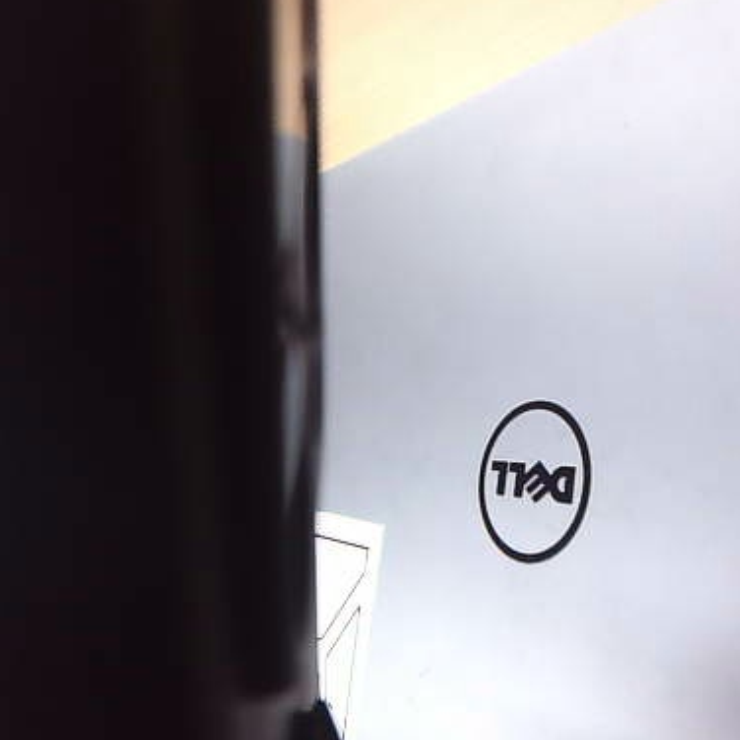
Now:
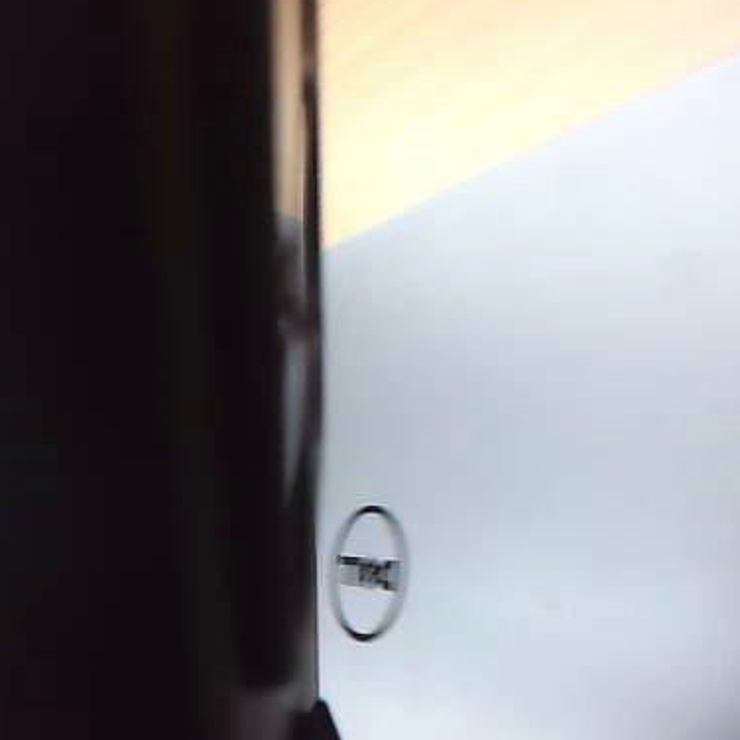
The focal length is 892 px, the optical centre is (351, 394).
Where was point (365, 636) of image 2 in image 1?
[528, 556]
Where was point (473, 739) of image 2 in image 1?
[693, 688]
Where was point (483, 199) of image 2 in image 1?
[726, 13]
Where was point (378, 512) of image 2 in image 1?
[550, 409]
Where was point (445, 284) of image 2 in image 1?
[661, 126]
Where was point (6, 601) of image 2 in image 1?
on the gripper
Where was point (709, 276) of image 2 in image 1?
out of view
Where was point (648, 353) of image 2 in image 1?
out of view
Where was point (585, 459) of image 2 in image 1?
out of view
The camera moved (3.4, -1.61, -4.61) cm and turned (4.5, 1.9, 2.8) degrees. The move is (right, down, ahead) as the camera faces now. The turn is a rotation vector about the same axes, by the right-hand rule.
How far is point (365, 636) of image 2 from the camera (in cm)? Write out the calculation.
Same point in image 1: (528, 556)
Lens distortion: small
With the camera's turn undone = (528, 556) rotated by (-4.5, -1.9, -2.8) degrees = (510, 620)
Shift in x = 510 − 365 = 145 px
Pixels from centre = 510 − 351 = 159 px
Depth = (focal length × move right − pixels from centre × move ahead) / shift = (892 × 3.4 − 159 × (-4.61)) / 145 = (3032.8 − (-732.99)) / 145 = 3765.79 / 145 = 26.0 cm
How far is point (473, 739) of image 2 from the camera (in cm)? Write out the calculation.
Same point in image 1: (693, 688)
Lens distortion: small
With the camera's turn undone = (693, 688) rotated by (-4.5, -1.9, -2.8) degrees = (685, 747)
Shift in x = 685 − 473 = 212 px
Pixels from centre = 685 − 351 = 334 px
Depth = (focal length × move right − pixels from centre × move ahead) / shift = (892 × 3.4 − 334 × (-4.61)) / 212 = (3032.8 − (-1539.74)) / 212 = 4572.54 / 212 = 21.6 cm
